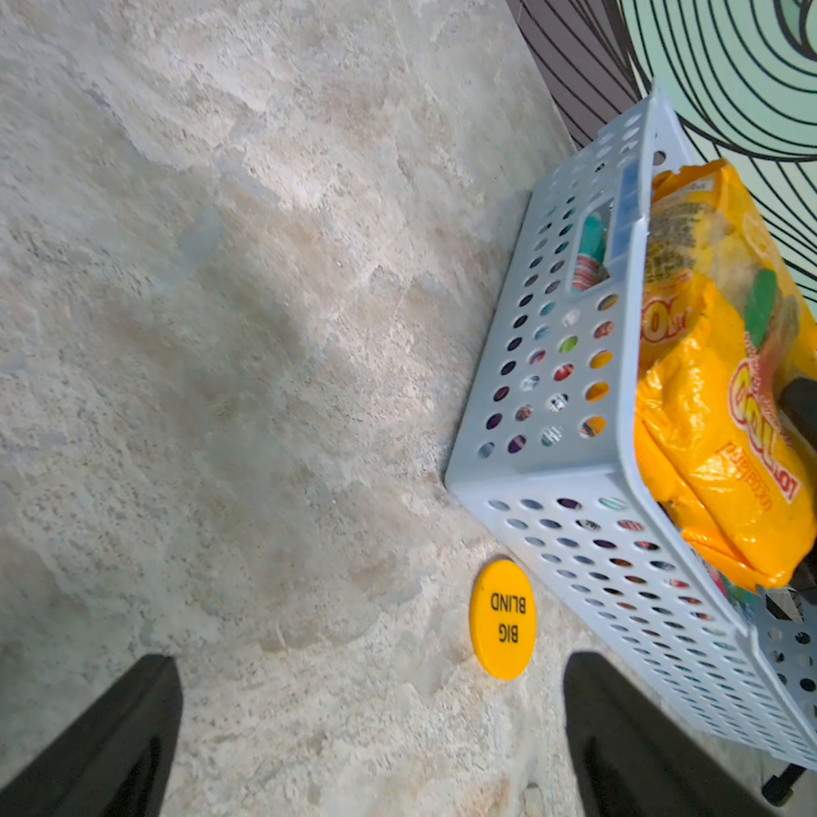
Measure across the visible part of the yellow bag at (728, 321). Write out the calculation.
Real size ≈ 18.7 cm
Edges: (726, 162), (732, 580)
Size in the image = √((732 - 726)² + (580 - 162)²) = 418 px
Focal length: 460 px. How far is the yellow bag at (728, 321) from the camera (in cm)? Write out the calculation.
Distance = focal length · real size / size in the image = 460 · 18.7 / 418 = 20.6 cm
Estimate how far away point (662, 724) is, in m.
0.073
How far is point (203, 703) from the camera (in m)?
0.127
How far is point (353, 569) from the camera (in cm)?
16.9
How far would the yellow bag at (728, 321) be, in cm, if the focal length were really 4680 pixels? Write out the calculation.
Distance = focal length · real size / size in the image = 4680 · 18.7 / 418 = 209.4 cm
